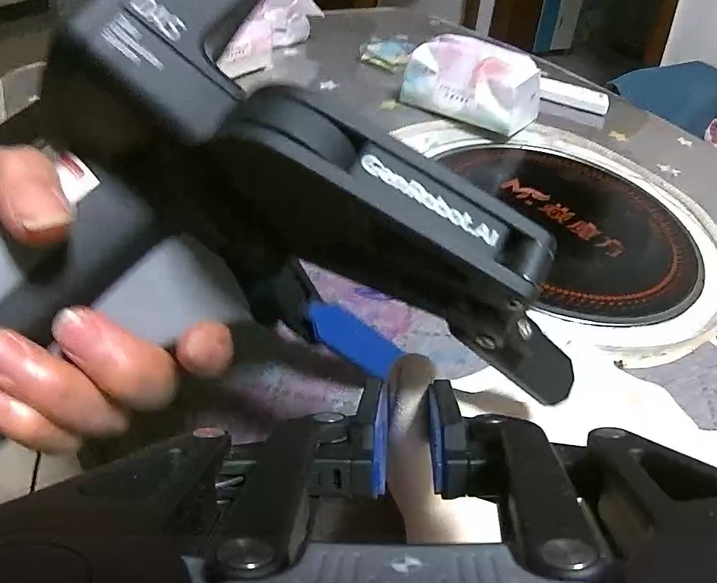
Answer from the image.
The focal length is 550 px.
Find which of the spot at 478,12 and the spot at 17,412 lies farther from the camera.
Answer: the spot at 478,12
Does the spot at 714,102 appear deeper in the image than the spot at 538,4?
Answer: no
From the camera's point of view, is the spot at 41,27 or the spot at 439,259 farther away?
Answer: the spot at 41,27
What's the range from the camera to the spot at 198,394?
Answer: 0.8 feet
